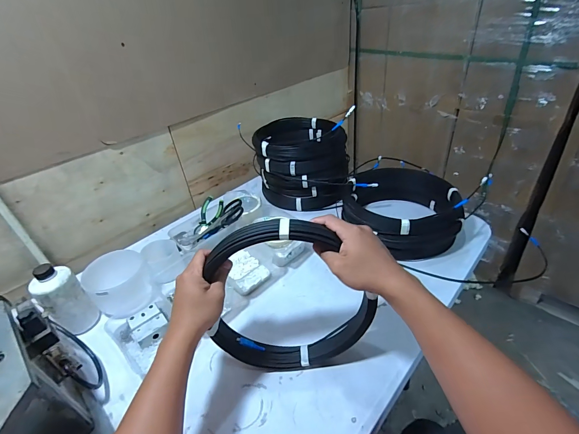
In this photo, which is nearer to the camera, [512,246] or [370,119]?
[512,246]

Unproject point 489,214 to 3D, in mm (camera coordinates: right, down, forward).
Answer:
(873, -13, 1315)

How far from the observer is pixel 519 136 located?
43.80 inches

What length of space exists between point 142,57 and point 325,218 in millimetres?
745

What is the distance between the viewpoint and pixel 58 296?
0.569 metres

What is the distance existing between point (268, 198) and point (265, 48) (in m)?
0.578

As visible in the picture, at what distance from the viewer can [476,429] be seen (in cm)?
31.4

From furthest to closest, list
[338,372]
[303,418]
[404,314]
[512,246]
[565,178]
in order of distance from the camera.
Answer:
[512,246], [565,178], [338,372], [303,418], [404,314]

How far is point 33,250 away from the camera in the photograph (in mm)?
706

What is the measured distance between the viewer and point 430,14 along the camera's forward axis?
1115mm

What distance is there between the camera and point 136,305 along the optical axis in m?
0.650

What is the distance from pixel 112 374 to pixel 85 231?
0.468 metres

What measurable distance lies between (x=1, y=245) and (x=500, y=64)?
158.6cm

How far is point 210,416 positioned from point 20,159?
699 millimetres

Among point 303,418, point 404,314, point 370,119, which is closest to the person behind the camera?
point 404,314

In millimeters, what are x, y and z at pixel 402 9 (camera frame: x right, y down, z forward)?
(443, -813, 1178)

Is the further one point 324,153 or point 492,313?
point 492,313

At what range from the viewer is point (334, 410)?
0.464 metres

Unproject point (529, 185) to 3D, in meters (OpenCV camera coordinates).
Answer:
(0.918, -0.119, 1.146)

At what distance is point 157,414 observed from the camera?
33.5cm

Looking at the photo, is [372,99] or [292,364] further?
[372,99]

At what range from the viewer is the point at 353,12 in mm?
1319

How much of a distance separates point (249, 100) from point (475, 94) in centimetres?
85.4
